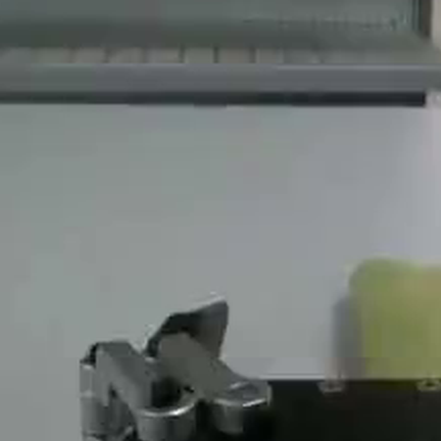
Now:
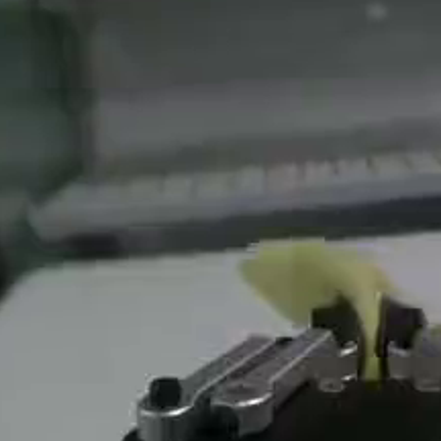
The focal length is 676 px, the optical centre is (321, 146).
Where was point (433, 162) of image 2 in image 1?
[316, 61]
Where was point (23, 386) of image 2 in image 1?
out of view
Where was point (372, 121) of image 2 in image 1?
[264, 19]
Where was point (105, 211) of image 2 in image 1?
out of view
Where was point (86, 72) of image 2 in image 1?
out of view
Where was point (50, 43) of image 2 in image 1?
out of view
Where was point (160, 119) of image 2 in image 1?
out of view
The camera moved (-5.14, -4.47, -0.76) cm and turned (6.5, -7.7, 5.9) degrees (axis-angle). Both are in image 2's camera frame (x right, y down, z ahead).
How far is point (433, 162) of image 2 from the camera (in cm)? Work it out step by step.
Match in image 1: (316, 61)
Lens distortion: small
Without the rotation = (316, 61) rotated by (-6.5, 7.7, -5.9) degrees = (402, 134)
Disparity in x = 402 − 433 = -31 px
Pixels from centre = 402 − 321 = 81 px
Depth = (focal length × move right − pixels from centre × move ahead) / disparity = (676 × (-5.14) − 81 × (-0.76)) / (-31) = (-3474.64 − (-61.56)) / (-31) = -3413.08 / (-31) = 110.1 cm
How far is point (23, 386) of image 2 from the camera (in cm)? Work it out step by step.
Match in image 1: out of view, so can't triangulate
Depth ≈ 42.8 cm
